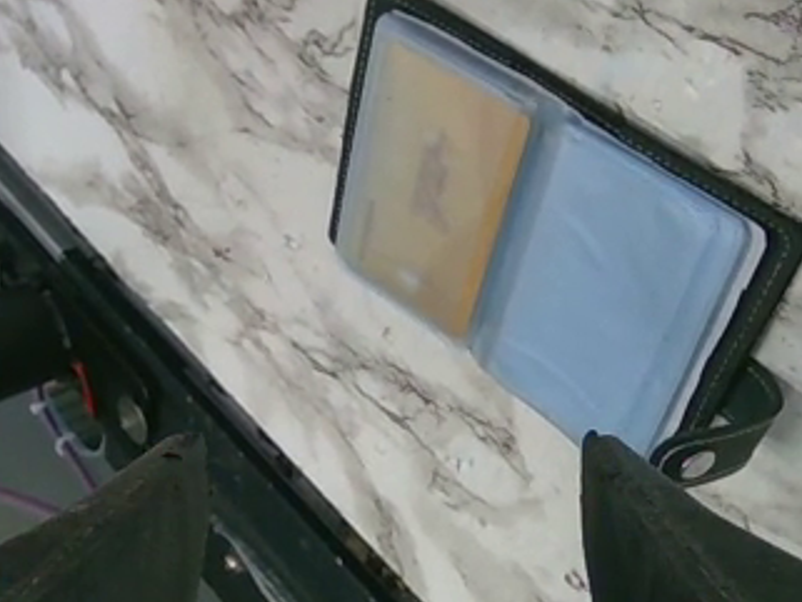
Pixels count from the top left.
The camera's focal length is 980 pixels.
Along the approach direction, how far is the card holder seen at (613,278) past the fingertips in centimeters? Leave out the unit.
10.9

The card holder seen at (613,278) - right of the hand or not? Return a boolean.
true

